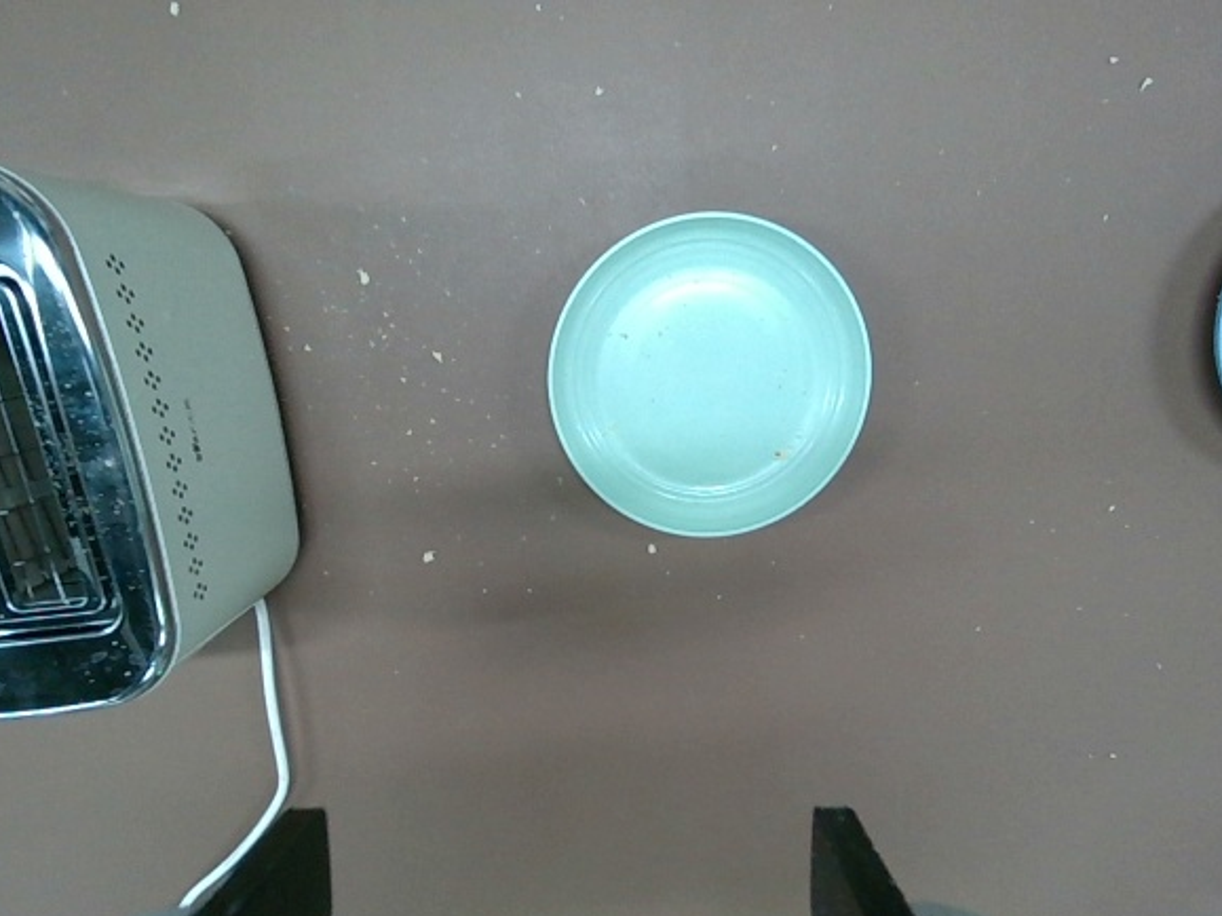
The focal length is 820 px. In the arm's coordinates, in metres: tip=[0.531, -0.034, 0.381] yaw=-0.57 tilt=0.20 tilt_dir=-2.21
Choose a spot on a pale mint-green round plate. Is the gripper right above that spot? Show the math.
Pale mint-green round plate: at (710, 368)
Going straight down, the gripper lands at: (616, 441)
Error right in the image ≈ 0.060 m
Error up in the image ≈ 0.046 m
Image right, in the arm's axes = (cos(yaw), sin(yaw)) = (cos(-0.57), sin(-0.57)) = (0.842, -0.540)
Image up, in the arm's axes = (-sin(yaw), cos(yaw)) = (0.540, 0.842)
Move = error right × image right + error up × image up = 0.060 × (0.842, -0.540) + 0.046 × (0.540, 0.842) = (0.075, 0.006) m
New position = tip + move = (0.531, -0.034) + (0.075, 0.006) = (0.606, -0.028) m
Length of the move = √(0.075² + 0.006²) = 0.075 m
Lined up (within 0.02 m)? 0.075 ≥ 0.02, so no
